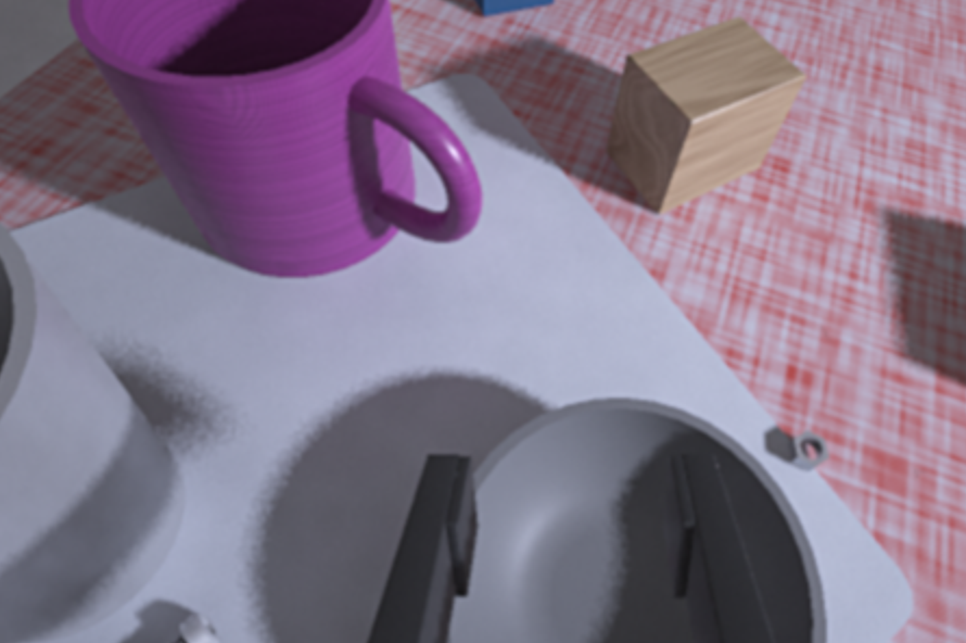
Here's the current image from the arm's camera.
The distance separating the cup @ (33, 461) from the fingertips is 8.4 centimeters.
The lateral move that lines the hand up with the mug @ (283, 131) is 7.1 centimeters to the left.
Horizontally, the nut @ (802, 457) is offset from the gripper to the right.
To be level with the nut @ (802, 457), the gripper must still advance 6.1 centimeters.
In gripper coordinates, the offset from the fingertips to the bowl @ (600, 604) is 0.8 centimeters to the right, 6.6 centimeters down and 2.3 centimeters forward.
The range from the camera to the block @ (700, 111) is 20.4 centimeters.
